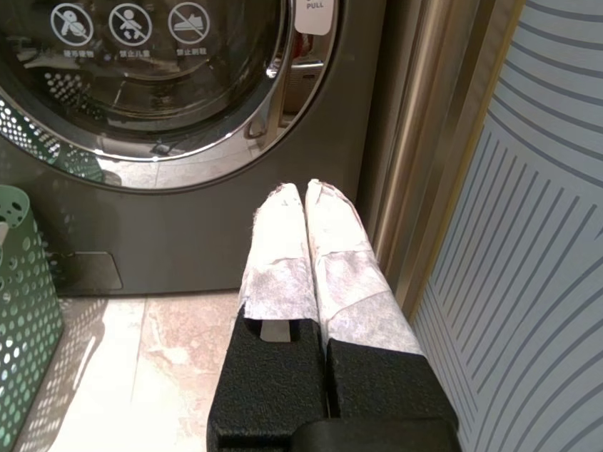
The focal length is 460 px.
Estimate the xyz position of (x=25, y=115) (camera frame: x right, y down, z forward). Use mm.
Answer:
(-389, -155, 618)

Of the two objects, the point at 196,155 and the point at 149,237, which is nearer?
the point at 196,155

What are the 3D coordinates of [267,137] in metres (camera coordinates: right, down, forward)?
(-0.053, -0.133, 0.696)

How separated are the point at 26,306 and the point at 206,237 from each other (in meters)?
0.311

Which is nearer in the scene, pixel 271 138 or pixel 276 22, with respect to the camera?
pixel 276 22

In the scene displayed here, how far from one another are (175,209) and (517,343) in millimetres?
593

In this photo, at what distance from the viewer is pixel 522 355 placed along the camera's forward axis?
12.26 inches

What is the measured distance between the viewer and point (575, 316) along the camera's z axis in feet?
0.854

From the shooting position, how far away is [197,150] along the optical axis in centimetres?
68.5

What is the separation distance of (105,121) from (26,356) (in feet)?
1.315

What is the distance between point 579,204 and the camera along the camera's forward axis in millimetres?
249

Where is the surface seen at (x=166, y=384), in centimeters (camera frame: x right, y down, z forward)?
(-24.0, 28.1, 80.9)

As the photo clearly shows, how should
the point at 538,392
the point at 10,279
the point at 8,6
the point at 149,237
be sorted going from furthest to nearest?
the point at 149,237
the point at 10,279
the point at 8,6
the point at 538,392

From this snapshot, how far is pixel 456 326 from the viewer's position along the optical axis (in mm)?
404

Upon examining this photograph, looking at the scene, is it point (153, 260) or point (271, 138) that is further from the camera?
point (153, 260)

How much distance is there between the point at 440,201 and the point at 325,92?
347 mm

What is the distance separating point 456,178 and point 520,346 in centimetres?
13.2

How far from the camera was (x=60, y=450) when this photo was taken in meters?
0.719

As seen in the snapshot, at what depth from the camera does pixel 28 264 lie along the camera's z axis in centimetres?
68.7

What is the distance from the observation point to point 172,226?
2.635 feet

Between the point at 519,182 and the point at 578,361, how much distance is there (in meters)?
0.108

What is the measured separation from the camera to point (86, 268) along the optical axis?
85.3 centimetres

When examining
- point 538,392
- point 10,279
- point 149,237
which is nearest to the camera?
point 538,392
